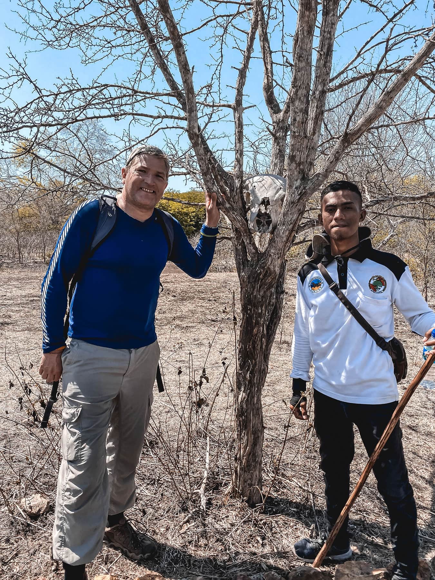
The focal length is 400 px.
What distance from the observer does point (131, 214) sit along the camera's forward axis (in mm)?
2088

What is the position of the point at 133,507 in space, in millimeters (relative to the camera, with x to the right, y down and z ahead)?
(-557, 1442, 2660)

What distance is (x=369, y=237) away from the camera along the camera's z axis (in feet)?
7.29

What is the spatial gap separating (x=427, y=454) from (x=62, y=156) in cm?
377

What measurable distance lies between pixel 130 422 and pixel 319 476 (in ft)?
5.30

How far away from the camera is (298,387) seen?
2.20 metres

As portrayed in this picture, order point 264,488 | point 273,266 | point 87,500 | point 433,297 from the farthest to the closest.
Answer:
point 433,297, point 264,488, point 273,266, point 87,500

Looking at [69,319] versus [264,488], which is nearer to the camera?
[69,319]

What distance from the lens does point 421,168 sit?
142 inches

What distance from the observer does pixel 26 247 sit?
1722 cm

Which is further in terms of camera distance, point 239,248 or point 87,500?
point 239,248

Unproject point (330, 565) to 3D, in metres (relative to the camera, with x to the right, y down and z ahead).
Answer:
(0.62, 1.51, 2.19)

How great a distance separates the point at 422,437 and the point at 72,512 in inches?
125

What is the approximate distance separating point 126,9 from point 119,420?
8.68 ft

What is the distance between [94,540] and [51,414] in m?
2.31

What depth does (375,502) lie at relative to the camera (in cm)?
277

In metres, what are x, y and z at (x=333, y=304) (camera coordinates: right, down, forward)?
(0.58, 0.07, 2.01)

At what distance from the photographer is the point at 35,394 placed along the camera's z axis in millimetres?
4363

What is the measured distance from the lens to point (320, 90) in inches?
79.5

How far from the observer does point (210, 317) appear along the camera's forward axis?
7930 millimetres

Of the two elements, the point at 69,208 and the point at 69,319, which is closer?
the point at 69,319

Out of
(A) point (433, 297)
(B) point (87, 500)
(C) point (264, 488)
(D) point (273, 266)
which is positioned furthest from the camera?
(A) point (433, 297)

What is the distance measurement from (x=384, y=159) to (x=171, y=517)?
10.1ft
